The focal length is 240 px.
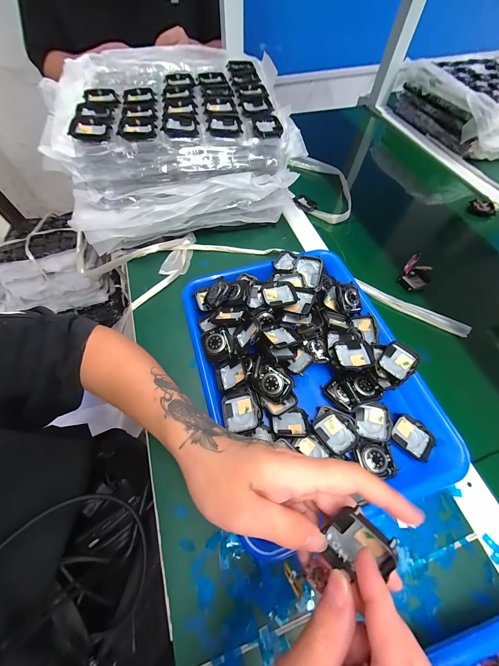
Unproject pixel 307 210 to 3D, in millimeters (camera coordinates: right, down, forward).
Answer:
(113, -237, 468)

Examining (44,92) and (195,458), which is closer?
(195,458)

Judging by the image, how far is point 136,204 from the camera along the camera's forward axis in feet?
1.221

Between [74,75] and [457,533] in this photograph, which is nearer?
[457,533]

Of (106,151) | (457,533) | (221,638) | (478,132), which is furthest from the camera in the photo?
(478,132)

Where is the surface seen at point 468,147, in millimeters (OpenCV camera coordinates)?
(496, -418, 546)

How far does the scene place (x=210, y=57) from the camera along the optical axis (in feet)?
1.425

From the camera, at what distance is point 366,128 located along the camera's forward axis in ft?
2.391

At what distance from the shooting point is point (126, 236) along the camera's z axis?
38.1cm

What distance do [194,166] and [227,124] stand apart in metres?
0.067

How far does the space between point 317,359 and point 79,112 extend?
0.457 metres

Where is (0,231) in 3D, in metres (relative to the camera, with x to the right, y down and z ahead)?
(-0.994, -0.406, 0.962)

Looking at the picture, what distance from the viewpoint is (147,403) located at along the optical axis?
0.715ft

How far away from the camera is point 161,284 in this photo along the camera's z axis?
1.234ft

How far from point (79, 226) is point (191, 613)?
0.482m

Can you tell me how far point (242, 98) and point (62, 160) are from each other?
0.881 ft

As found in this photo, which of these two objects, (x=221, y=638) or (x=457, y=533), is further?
(x=457, y=533)

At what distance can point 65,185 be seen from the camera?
1.199 metres

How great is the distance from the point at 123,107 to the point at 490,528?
0.679 m

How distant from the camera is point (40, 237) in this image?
82.3 cm

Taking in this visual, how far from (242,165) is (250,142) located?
1.13 inches

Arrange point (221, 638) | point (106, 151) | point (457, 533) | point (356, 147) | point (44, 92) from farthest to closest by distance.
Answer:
point (356, 147)
point (44, 92)
point (106, 151)
point (457, 533)
point (221, 638)

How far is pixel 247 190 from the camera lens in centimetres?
37.7
